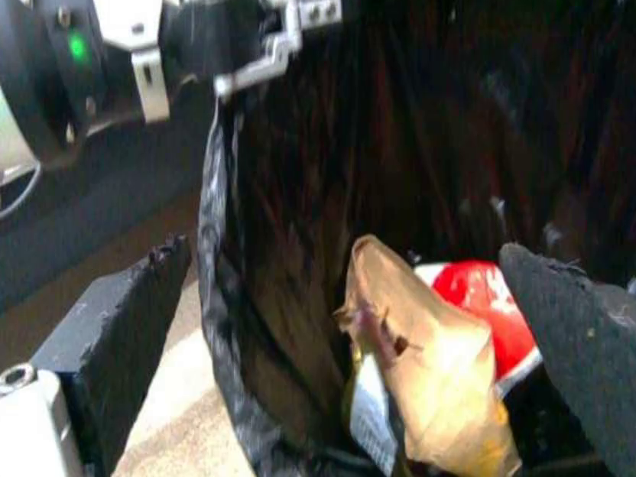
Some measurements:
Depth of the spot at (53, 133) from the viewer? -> 16.4 cm
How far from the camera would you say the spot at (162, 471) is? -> 51.7 cm
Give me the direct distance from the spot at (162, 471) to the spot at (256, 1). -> 51.0 cm
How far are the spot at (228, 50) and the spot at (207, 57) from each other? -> 1.0 cm
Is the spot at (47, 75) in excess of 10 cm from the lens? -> yes
